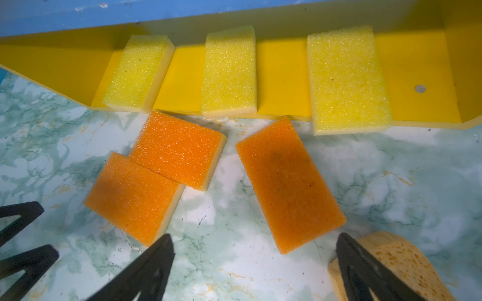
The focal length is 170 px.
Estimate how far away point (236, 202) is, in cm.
20.0
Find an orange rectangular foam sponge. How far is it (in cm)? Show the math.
Position in the image: (302, 211)
Opposite edges: (257, 199), (317, 169)
Apparent size = √((317 - 257)² + (199 - 169)²) = 67 px
Actual size ≈ 6.7 cm
Depth = focal length · actual size / apparent size = 170 · 6.7 / 67 = 17.0 cm
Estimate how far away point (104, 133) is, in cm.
26.9
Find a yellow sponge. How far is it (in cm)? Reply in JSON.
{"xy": [350, 105], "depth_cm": 17.2}
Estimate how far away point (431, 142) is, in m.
0.18
